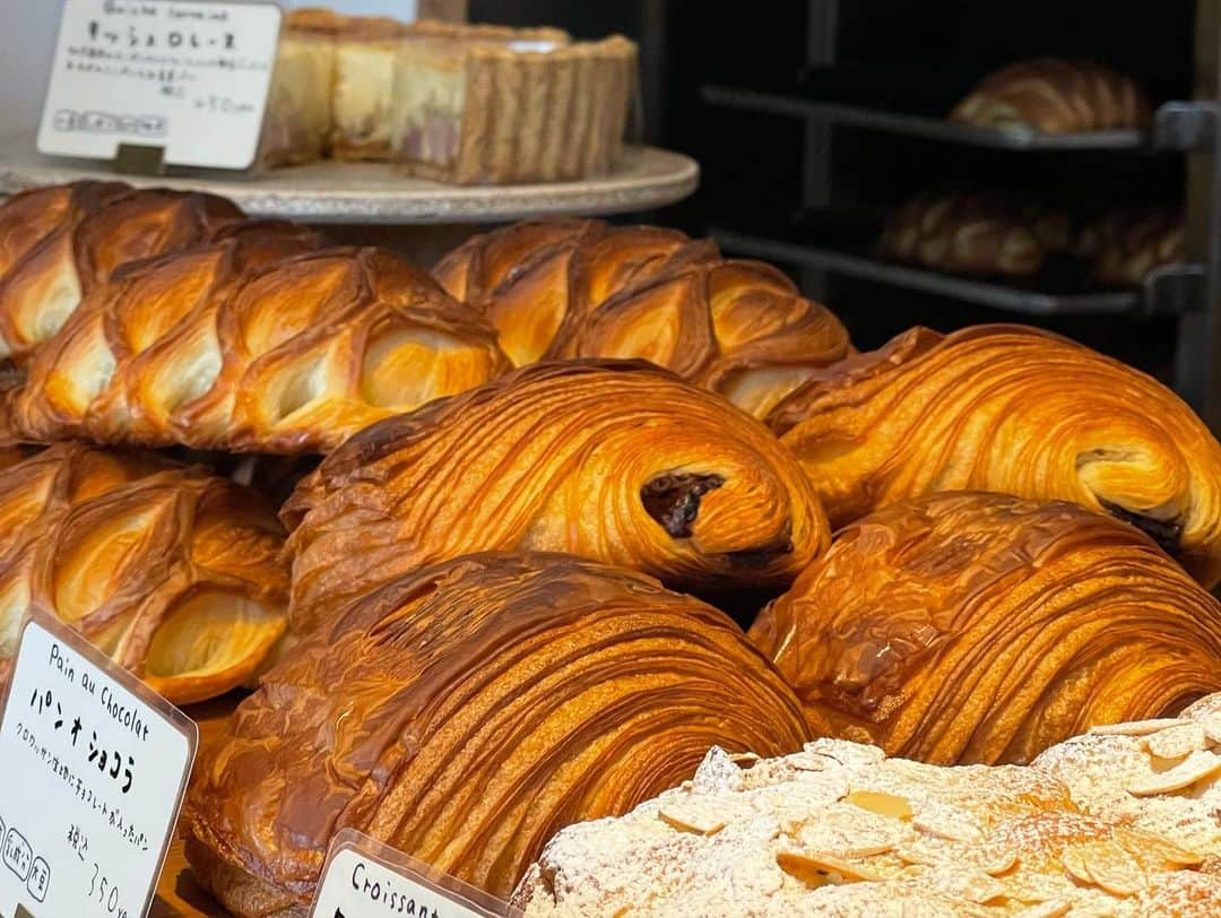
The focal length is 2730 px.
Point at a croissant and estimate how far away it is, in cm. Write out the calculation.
Location: (560, 485)
Opposite edges: (285, 507), (802, 474)
Size in the image = √((802 − 285)² + (507 − 474)²) = 518 px
True size ≈ 11.8 cm
Depth = focal length × true size ÷ size in the image = 2730 × 11.8 ÷ 518 = 62.2 cm
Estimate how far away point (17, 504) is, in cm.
70.8
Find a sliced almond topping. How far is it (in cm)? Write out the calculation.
Location: (822, 869)
Opposite edges: (776, 860), (883, 877)
Size in the image = √((883 − 776)² + (877 − 860)²) = 108 px
True size ≈ 1.9 cm
Depth = focal length × true size ÷ size in the image = 2730 × 1.9 ÷ 108 = 48.0 cm
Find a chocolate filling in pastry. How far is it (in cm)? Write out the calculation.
Location: (676, 500)
Opposite edges: (649, 514), (721, 477)
Size in the image = √((721 − 649)² + (514 − 477)²) = 81 px
True size ≈ 1.9 cm
Depth = focal length × true size ÷ size in the image = 2730 × 1.9 ÷ 81 = 64.0 cm
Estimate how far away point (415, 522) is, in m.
0.620
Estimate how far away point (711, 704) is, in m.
0.542
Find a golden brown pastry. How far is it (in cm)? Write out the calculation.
Location: (472, 724)
Opposite edges: (183, 812), (750, 646)
Size in the image = √((750 − 183)² + (812 − 646)²) = 591 px
True size ≈ 11.6 cm
Depth = focal length × true size ÷ size in the image = 2730 × 11.6 ÷ 591 = 53.6 cm
